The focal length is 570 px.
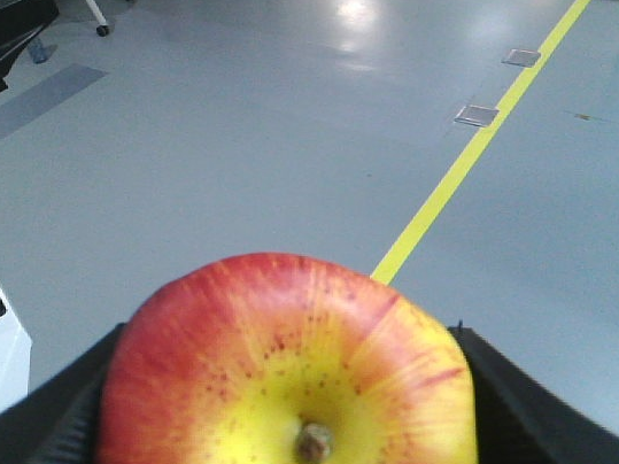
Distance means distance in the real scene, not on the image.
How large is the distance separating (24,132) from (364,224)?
1.527m

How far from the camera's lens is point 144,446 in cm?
8.6

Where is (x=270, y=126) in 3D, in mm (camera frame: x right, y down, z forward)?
(-147, -399, 2137)

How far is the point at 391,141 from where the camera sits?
198.1 centimetres

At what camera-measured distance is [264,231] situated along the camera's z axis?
1.723 meters

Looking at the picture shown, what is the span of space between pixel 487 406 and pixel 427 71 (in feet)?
7.720

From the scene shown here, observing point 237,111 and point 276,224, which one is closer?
point 276,224

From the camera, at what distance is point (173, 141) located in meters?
2.143

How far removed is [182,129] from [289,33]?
84.8 cm

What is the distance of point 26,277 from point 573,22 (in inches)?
92.83

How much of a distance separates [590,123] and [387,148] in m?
0.674

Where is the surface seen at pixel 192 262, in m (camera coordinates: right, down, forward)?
(-0.344, 0.090, 1.663)

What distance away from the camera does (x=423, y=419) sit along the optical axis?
3.58 inches

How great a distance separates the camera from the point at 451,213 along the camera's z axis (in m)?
1.686

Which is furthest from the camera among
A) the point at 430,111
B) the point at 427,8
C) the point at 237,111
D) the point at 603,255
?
the point at 427,8

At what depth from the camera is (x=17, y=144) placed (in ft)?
7.434

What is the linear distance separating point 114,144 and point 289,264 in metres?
2.232

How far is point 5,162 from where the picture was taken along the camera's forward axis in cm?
217.8

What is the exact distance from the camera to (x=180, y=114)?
2281 millimetres

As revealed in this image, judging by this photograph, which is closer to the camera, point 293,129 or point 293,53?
point 293,129

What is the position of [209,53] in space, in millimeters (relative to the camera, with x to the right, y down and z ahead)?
(-470, -842, 2652)

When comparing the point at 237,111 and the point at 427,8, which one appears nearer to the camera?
the point at 237,111

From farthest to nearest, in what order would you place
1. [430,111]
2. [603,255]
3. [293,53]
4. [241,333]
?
[293,53] > [430,111] > [603,255] > [241,333]
